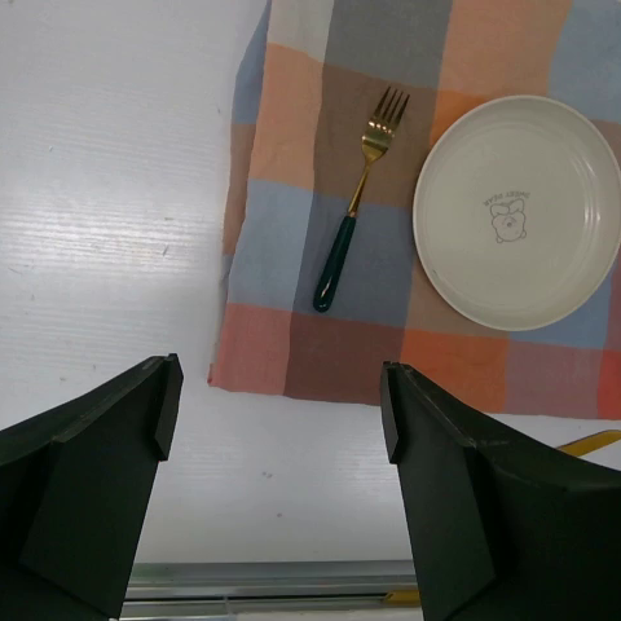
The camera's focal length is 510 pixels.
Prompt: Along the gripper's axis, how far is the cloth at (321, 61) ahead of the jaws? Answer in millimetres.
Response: approximately 328 millimetres

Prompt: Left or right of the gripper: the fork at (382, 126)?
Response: right

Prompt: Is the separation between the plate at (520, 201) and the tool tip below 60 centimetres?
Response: yes

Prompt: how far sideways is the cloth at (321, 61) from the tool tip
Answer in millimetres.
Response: right 22 millimetres

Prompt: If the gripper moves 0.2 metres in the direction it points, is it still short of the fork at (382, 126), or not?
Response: yes

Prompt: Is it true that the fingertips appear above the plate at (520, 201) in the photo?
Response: no

